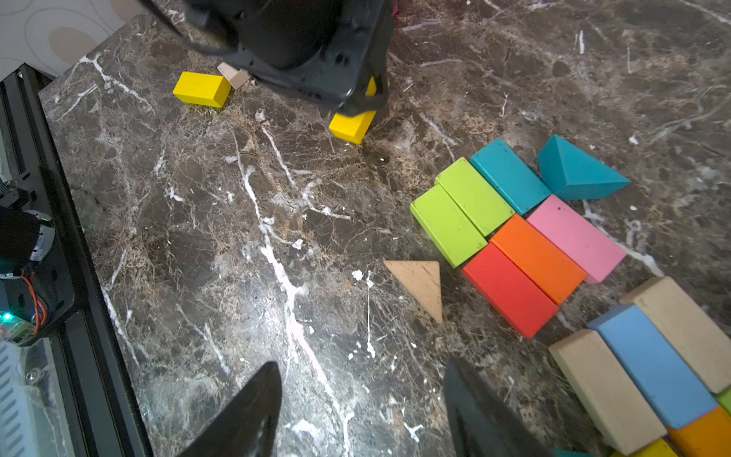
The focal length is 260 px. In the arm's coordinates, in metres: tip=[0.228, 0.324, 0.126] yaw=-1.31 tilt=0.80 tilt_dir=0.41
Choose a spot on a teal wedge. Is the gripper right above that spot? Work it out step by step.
Teal wedge: pixel (578, 169)
Going straight down, the gripper lands at: (388, 344)
Gap right in the image ≈ 0.141 m
Gap up in the image ≈ 0.114 m
Image right, in the arm's axes = (cos(yaw), sin(yaw)) = (cos(-1.31), sin(-1.31)) = (0.258, -0.966)
Image up, in the arm's axes = (-sin(yaw), cos(yaw)) = (0.966, 0.258)
Move = gap right × image right + gap up × image up = 0.141 × (0.258, -0.966) + 0.114 × (0.966, 0.258) = (0.147, -0.107) m
New position = tip + move = (0.228, 0.324) + (0.147, -0.107) = (0.375, 0.217) m
Distance to move = √(0.147² + (-0.107)²) = 0.182 m
Lined up (within 0.02 m)? 0.182 ≥ 0.02, so no
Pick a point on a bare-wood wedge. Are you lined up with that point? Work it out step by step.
Bare-wood wedge: pixel (418, 285)
Going straight down, the gripper lands at: (388, 344)
Gap right in the image ≈ 0.025 m
Gap up in the image ≈ 0.040 m
Image right, in the arm's axes = (cos(yaw), sin(yaw)) = (cos(-1.31), sin(-1.31)) = (0.258, -0.966)
Image up, in the arm's axes = (-sin(yaw), cos(yaw)) = (0.966, 0.258)
Move = gap right × image right + gap up × image up = 0.025 × (0.258, -0.966) + 0.040 × (0.966, 0.258) = (0.045, -0.014) m
New position = tip + move = (0.228, 0.324) + (0.045, -0.014) = (0.273, 0.310) m
Distance to move = √(0.045² + (-0.014)²) = 0.047 m
Lined up (within 0.02 m)? 0.047 ≥ 0.02, so no
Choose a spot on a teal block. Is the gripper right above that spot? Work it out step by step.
Teal block: pixel (508, 174)
Going straight down, the gripper lands at: (388, 344)
Gap right in the image ≈ 0.101 m
Gap up in the image ≈ 0.122 m
Image right, in the arm's axes = (cos(yaw), sin(yaw)) = (cos(-1.31), sin(-1.31)) = (0.258, -0.966)
Image up, in the arm's axes = (-sin(yaw), cos(yaw)) = (0.966, 0.258)
Move = gap right × image right + gap up × image up = 0.101 × (0.258, -0.966) + 0.122 × (0.966, 0.258) = (0.144, -0.066) m
New position = tip + move = (0.228, 0.324) + (0.144, -0.066) = (0.372, 0.258) m
Distance to move = √(0.144² + (-0.066)²) = 0.158 m
Lined up (within 0.02 m)? 0.158 ≥ 0.02, so no
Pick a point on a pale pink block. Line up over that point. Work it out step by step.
Pale pink block: pixel (573, 237)
Going straight down, the gripper lands at: (388, 344)
Gap right in the image ≈ 0.137 m
Gap up in the image ≈ 0.072 m
Image right, in the arm's axes = (cos(yaw), sin(yaw)) = (cos(-1.31), sin(-1.31)) = (0.258, -0.966)
Image up, in the arm's axes = (-sin(yaw), cos(yaw)) = (0.966, 0.258)
Move = gap right × image right + gap up × image up = 0.137 × (0.258, -0.966) + 0.072 × (0.966, 0.258) = (0.105, -0.114) m
New position = tip + move = (0.228, 0.324) + (0.105, -0.114) = (0.333, 0.210) m
Distance to move = √(0.105² + (-0.114)²) = 0.155 m
Lined up already (within 0.02 m)? 0.155 ≥ 0.02, so no
